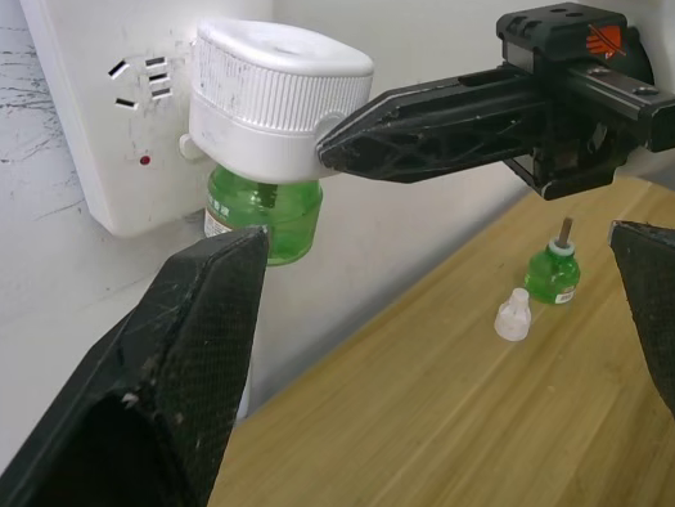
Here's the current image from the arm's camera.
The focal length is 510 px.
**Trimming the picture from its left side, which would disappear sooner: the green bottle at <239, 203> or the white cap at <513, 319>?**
the green bottle

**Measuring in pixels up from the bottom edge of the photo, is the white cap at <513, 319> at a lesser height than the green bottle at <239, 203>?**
yes

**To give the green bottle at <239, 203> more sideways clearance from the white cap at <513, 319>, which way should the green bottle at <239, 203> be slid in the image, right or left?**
left

